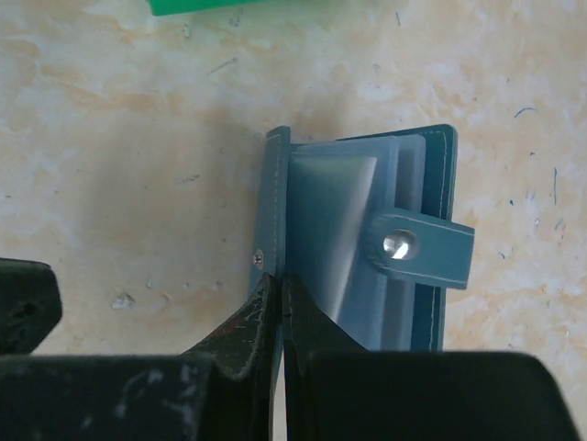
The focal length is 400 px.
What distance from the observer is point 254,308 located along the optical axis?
0.10m

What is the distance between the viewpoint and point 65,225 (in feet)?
0.57

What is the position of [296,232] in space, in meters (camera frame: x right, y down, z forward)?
(0.001, 0.005, 0.150)

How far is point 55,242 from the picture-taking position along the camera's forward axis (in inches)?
6.79

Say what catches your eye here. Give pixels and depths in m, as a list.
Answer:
- holder (362, 230): 0.134 m

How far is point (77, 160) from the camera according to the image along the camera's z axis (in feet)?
0.57

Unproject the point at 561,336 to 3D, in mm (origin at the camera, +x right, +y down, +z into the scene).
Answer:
(186, 81, 272)

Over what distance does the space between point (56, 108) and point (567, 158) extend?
30.2 cm

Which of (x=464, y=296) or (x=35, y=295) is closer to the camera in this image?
(x=35, y=295)

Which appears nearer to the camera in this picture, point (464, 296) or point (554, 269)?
point (464, 296)

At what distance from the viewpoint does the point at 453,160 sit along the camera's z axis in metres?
0.15

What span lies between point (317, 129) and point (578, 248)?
0.21 m

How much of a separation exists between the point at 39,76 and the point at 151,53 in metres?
0.05

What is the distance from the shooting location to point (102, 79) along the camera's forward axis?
17.5 cm

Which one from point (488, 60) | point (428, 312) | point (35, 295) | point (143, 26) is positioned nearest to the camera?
point (35, 295)

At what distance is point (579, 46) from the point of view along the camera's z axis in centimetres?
26.3

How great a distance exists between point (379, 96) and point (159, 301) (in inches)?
6.18

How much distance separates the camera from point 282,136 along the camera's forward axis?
0.15 meters
